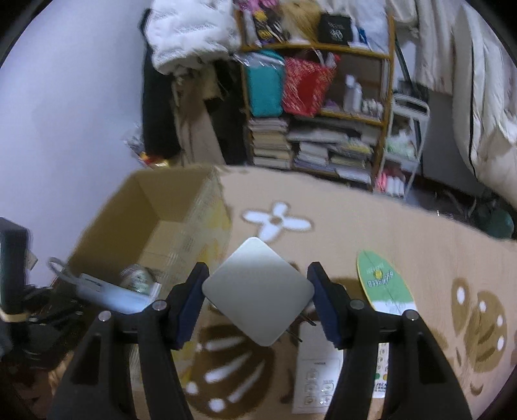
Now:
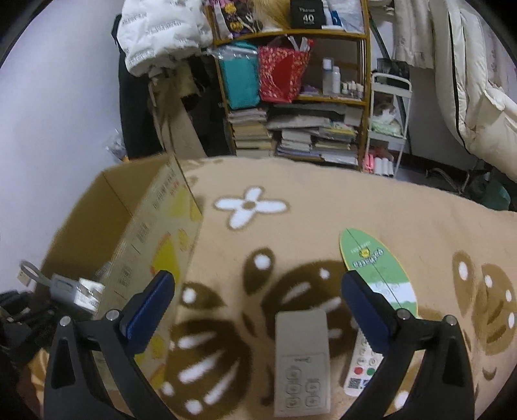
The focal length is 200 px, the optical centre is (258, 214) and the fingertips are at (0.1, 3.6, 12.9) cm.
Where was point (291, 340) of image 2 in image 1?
[312, 346]
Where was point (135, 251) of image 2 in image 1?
[182, 262]
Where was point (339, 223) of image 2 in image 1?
[357, 244]
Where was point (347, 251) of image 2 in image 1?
[363, 271]
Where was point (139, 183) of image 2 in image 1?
[172, 189]
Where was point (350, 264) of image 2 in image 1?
[365, 283]
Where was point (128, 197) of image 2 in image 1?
[159, 201]
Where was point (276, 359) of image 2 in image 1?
[297, 363]
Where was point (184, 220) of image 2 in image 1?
[217, 230]
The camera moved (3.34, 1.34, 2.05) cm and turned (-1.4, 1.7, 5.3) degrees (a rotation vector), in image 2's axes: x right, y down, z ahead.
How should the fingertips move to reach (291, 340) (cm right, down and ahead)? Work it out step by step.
Same point in image 1: (312, 346)
Lens distortion: too large to triangulate
Depth by eye ~ 15.4 cm
Right of the camera ~ 3.0 cm
Down from the camera ~ 11.4 cm
From the fingertips = (right, down, depth) - fingertips = (3.0, 11.4, 15.4) - (0.1, 3.6, 12.9) = (2.9, 7.8, 2.5) cm
Between the fingers? no
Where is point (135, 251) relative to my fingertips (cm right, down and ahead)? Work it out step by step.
Same point in image 1: (182, 262)
Lens distortion: too large to triangulate
Depth by eye ~ 13.9 cm
Right of the camera ~ -10.0 cm
Down from the camera ~ 3.0 cm
From the fingertips = (right, down, depth) - fingertips = (-10.0, 3.0, 13.9) - (0.1, 3.6, 12.9) = (-10.1, -0.6, 1.0) cm
Between the fingers? no
